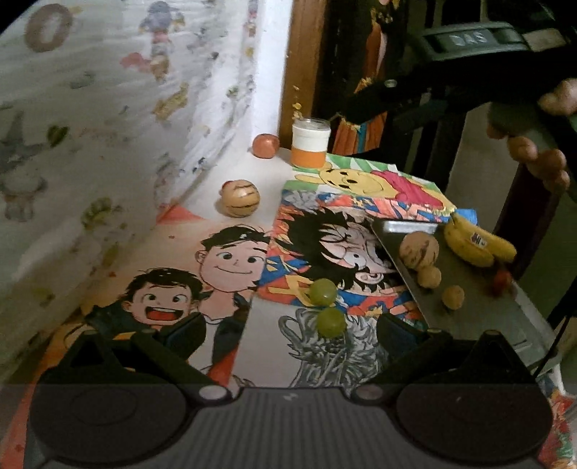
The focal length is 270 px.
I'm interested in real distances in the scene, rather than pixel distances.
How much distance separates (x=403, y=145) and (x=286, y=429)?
226.5cm

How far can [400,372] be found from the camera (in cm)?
6.5

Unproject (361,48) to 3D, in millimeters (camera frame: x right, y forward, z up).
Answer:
(273, 795, 783)

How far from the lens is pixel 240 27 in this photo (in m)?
0.33

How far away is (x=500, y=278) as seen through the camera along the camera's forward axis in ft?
0.93

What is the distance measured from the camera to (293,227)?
36.7 cm

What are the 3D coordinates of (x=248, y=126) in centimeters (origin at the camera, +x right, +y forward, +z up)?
(-10.6, 60.7, 30.6)

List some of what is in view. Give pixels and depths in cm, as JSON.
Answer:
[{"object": "orange fruit", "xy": [265, 145], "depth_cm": 59.4}, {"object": "metal tray", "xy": [479, 310], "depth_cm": 26.3}, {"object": "striped tan ball", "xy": [239, 198], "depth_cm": 34.9}, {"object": "banana", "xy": [476, 241], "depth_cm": 34.8}, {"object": "brown round fruit", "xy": [419, 249], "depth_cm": 29.7}, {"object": "white-and-orange jar", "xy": [311, 147], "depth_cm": 55.6}]

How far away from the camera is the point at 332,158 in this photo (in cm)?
65.5

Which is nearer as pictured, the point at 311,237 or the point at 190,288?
the point at 190,288

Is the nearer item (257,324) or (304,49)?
(257,324)

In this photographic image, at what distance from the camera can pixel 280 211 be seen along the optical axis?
40.2 cm

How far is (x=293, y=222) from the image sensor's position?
0.38 metres

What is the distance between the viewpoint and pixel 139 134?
0.20m

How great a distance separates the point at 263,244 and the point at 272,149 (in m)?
0.36

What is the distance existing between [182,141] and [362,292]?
27.3 centimetres

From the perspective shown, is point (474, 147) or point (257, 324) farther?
point (474, 147)

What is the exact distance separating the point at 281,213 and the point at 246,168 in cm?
20.7
